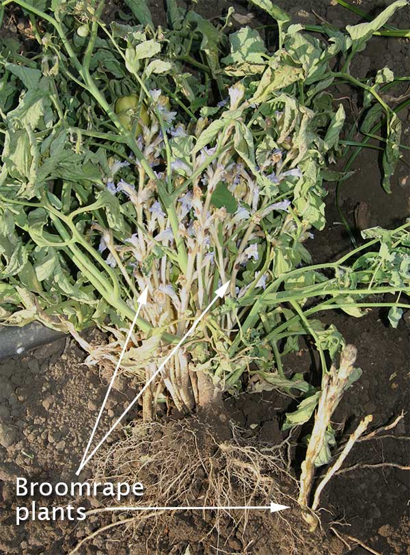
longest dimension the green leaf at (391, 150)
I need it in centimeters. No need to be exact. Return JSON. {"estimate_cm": 10}
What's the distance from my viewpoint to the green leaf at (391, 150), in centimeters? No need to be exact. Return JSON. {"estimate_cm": 132}
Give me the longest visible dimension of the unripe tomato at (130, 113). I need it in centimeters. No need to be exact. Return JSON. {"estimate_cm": 5}
